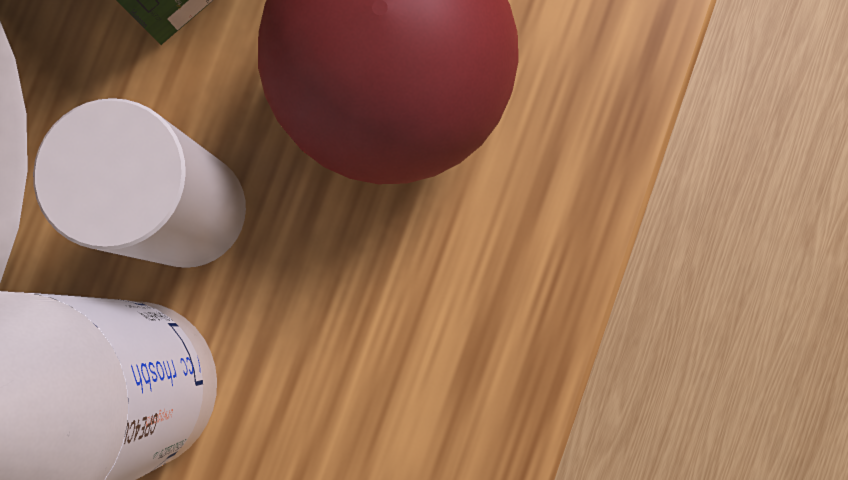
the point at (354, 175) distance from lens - 21.6 centimeters
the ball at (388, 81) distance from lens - 19.1 centimeters
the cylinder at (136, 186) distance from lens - 19.1 centimeters
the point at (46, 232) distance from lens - 25.3 centimeters
